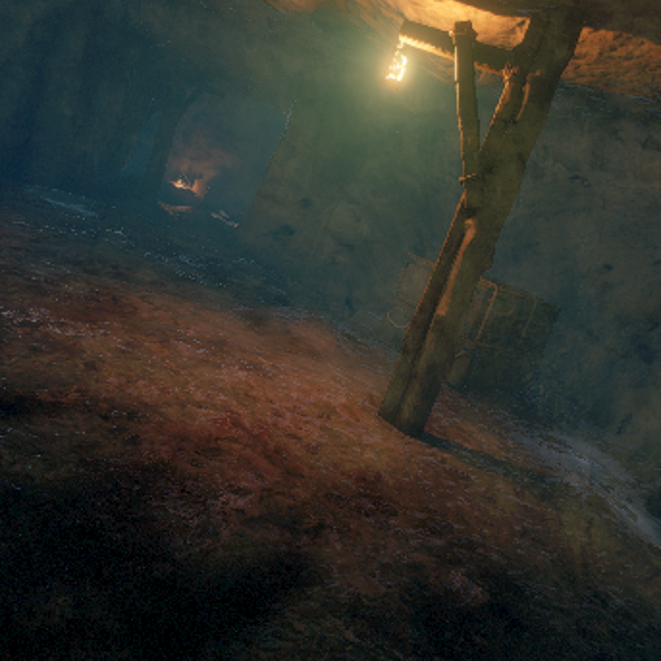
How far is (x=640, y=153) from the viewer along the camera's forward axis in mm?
10899

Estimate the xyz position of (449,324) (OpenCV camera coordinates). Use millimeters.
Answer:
(1290, -71, 6659)

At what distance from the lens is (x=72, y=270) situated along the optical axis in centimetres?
863

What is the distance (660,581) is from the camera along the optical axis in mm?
5536

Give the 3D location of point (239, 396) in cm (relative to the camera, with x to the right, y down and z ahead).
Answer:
(-91, 65, 619)

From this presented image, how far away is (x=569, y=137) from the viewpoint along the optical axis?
12.0 metres

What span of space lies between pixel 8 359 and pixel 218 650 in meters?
3.37

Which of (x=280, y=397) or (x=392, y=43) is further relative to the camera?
(x=392, y=43)

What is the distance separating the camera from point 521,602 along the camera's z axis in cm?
425

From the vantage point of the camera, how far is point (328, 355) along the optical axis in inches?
357

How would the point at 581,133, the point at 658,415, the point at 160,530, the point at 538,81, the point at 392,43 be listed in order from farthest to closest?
1. the point at 581,133
2. the point at 658,415
3. the point at 392,43
4. the point at 538,81
5. the point at 160,530

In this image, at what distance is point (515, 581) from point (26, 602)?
3.22 m

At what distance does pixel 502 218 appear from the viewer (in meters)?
6.49

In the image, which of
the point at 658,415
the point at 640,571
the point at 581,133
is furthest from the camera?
the point at 581,133

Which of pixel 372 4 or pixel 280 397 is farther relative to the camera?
pixel 372 4

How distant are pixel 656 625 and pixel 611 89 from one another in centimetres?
655

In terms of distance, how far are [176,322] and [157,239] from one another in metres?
6.51

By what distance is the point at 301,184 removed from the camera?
49.5ft

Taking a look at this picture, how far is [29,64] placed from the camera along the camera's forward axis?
50.1 ft

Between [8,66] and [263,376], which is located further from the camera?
[8,66]

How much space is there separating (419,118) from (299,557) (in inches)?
463

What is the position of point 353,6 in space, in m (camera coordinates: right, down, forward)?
(0.35, -4.93, 9.23)

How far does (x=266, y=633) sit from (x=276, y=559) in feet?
2.35
